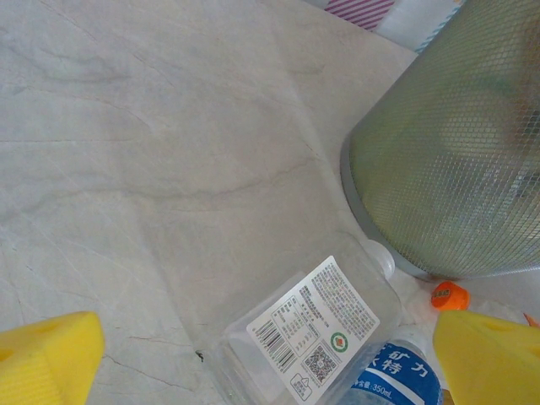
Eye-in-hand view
<question>Which of these two is farther away from the gripper's fingertips: the orange cap at (449, 297) or the white label?</question>
<answer>orange cap</answer>
<question>As seen in the picture, which way should the gripper move horizontally to close the gap between itself and the white cap at (377, 252)?</question>
<answer>right</answer>
<question>To get the white label onto the white cap at (377, 252), is the required image direction down or up?</question>
<answer>up</answer>
<question>Assess: does a 7 centimeters forward motion of the gripper leave the fingertips short of the white cap at (377, 252)? Reply YES or NO.</question>
<answer>YES.</answer>
